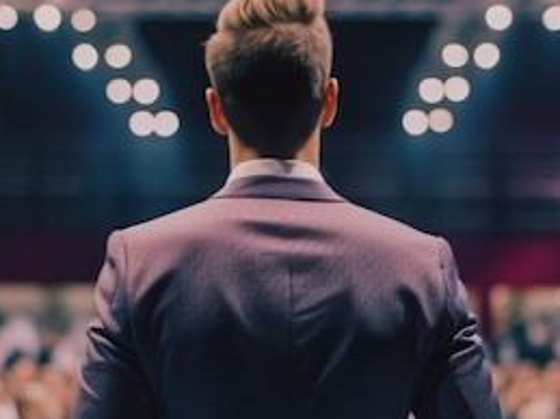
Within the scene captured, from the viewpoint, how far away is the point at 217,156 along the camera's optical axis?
57.9 ft

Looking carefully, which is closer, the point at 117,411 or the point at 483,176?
the point at 117,411

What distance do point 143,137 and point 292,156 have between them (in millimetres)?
16676

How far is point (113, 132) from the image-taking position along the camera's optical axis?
60.0 feet

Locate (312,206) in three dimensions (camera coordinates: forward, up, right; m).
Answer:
(1.35, 0.00, 0.04)

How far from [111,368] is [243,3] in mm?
442

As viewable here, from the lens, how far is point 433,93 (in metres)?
16.1

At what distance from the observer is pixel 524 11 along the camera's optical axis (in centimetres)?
1082

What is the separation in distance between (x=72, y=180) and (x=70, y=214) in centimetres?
53

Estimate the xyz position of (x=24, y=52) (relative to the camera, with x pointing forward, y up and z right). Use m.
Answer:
(17.54, 2.32, -3.78)

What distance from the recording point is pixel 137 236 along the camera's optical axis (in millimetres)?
1330

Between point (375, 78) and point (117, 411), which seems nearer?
point (117, 411)

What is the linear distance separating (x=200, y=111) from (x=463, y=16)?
265 inches

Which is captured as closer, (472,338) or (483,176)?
(472,338)

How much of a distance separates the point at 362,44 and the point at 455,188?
8.74 ft

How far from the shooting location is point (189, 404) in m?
1.28

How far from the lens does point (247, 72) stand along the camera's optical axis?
136 centimetres

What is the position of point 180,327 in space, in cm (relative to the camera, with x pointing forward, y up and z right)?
(128, -13, -11)

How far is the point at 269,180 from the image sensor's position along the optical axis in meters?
1.36

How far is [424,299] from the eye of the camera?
130 cm

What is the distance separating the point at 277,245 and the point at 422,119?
1524 centimetres
